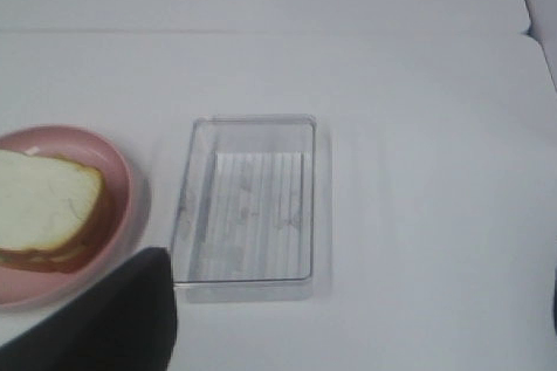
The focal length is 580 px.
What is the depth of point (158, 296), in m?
0.111
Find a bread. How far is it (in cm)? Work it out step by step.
Pixel: (47, 206)
Edges: (36, 269), (52, 158)
Size in the image = √((52 - 36)² + (269 - 158)²) = 112 px
True size ≈ 10.6 cm
Depth = focal length × true size / size in the image = 580 × 10.6 / 112 = 54.9 cm
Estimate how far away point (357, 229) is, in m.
0.603
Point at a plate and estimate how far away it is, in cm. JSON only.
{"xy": [8, 286], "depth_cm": 55.4}
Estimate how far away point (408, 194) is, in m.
0.631
